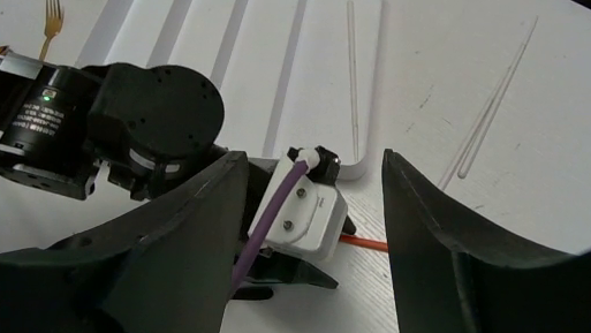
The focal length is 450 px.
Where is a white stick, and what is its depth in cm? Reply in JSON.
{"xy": [349, 5], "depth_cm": 57.7}
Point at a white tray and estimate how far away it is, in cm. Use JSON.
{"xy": [265, 33], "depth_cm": 56.8}
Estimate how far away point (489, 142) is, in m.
0.463
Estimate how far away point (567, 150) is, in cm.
44.9
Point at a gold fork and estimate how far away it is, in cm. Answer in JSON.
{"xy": [54, 10], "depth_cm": 64.1}
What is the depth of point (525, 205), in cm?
42.5
